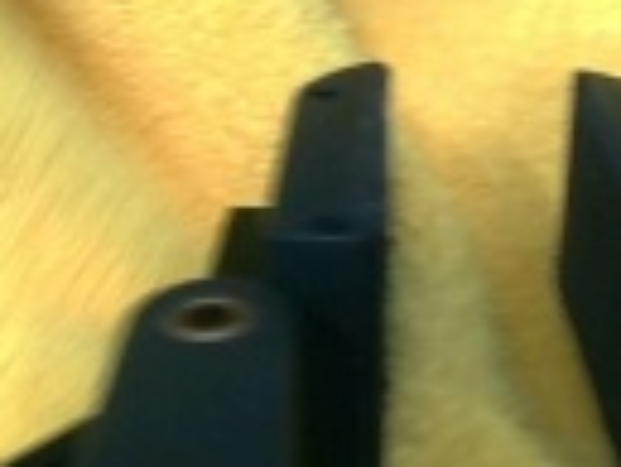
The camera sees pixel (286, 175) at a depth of 3.2 inches.
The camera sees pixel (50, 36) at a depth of 4.3 inches.
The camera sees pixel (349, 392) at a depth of 3.0 inches.
